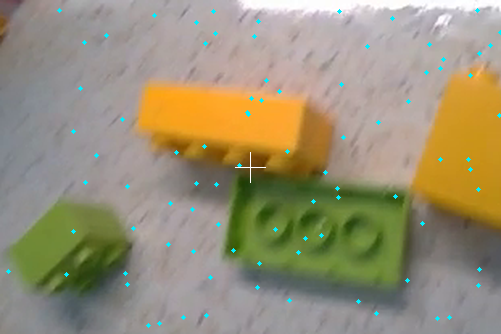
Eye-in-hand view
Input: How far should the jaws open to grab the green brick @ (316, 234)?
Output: Roughly 1.3 inches.
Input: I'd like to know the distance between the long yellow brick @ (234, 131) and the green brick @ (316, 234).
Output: Roughly 1.8 inches.
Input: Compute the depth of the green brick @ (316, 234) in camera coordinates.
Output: Roughly 8.5 inches.
